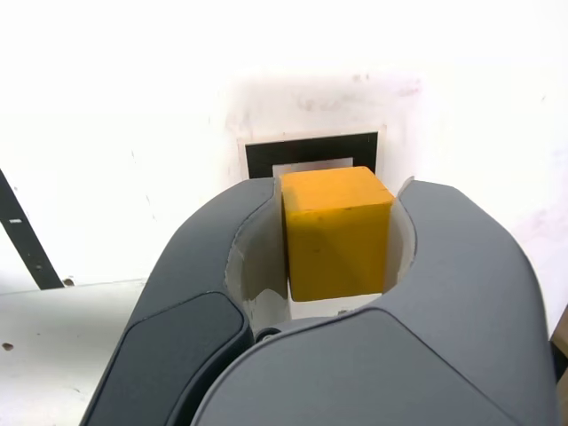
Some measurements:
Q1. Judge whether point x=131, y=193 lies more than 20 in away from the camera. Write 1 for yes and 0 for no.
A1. 0

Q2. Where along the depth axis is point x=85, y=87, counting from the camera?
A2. around 21.9 cm

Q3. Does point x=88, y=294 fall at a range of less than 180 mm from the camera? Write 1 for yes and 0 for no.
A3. 0

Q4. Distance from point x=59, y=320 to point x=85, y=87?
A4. around 21.6 cm

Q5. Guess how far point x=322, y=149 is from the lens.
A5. around 25.7 cm

